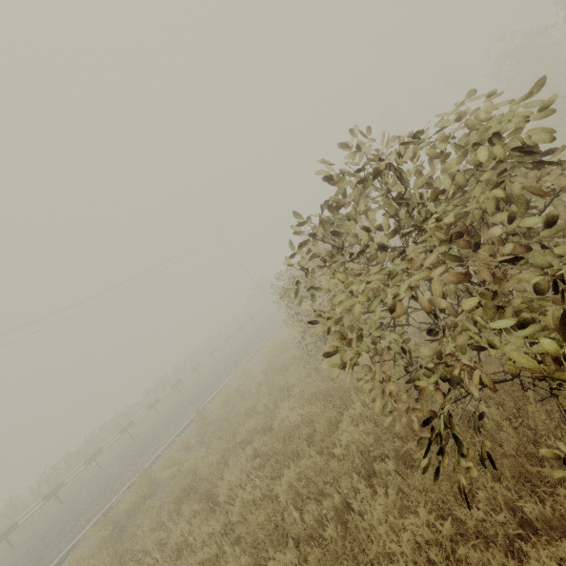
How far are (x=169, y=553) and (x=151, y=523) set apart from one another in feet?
4.13

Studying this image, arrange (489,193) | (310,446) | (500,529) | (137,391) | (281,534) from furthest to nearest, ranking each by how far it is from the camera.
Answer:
(137,391)
(310,446)
(281,534)
(500,529)
(489,193)

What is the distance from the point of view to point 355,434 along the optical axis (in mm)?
4578

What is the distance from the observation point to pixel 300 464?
465 cm

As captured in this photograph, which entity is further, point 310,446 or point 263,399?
point 263,399

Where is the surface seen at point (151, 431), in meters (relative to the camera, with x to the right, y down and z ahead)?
(-6.71, 7.48, 15.44)

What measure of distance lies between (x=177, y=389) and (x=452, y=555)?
2085 cm

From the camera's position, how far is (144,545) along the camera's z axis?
605cm

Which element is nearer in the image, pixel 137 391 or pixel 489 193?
pixel 489 193

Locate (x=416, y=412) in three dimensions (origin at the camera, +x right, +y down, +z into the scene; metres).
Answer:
(1.73, 1.67, 4.05)

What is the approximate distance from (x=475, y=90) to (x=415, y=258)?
5.93 ft

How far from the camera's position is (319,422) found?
5606 millimetres

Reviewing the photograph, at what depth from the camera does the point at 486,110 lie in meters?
2.62

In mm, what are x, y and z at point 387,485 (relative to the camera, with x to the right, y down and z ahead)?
(1363, 2660, 4120)

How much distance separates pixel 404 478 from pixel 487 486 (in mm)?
1446

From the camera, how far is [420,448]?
2408 mm

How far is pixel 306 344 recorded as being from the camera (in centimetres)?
934

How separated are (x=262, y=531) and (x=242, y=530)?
3.00ft

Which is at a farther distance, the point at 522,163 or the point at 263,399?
the point at 263,399

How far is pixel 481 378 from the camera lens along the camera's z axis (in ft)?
7.17

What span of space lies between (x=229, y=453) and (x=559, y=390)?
755 centimetres

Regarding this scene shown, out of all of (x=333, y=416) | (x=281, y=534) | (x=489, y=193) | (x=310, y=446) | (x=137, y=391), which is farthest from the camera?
(x=137, y=391)
